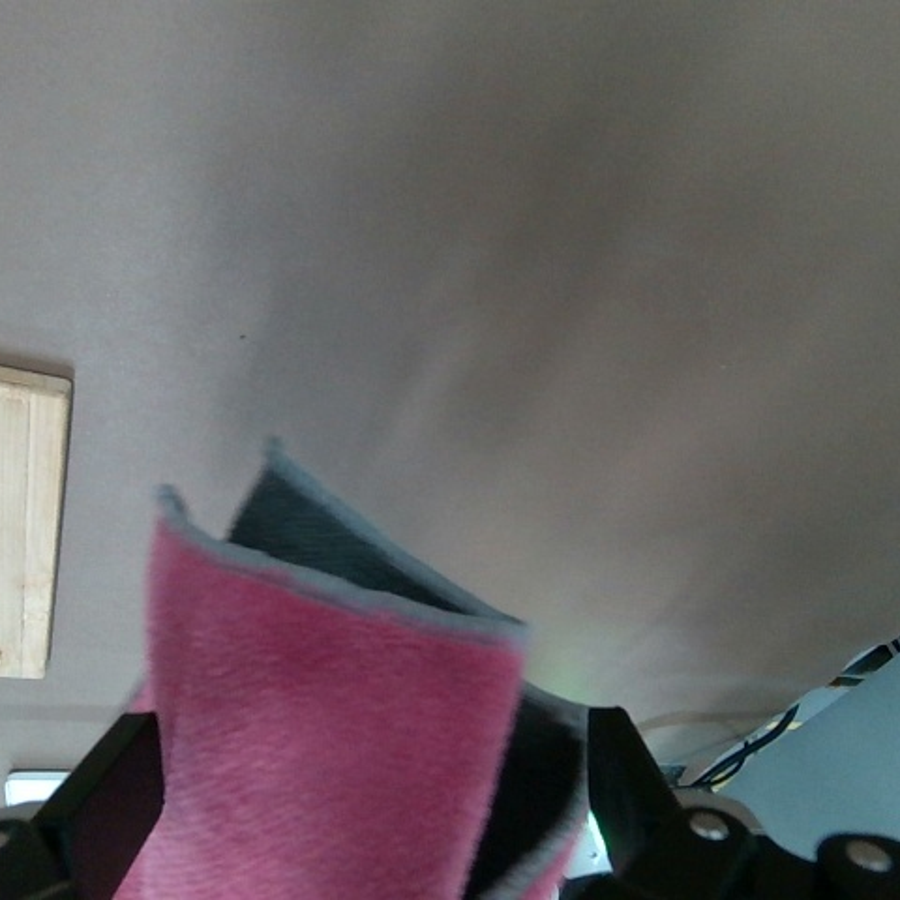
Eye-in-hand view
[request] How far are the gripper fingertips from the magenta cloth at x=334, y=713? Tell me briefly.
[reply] The gap between the jaw tips and the magenta cloth at x=334, y=713 is about 1.1 cm.
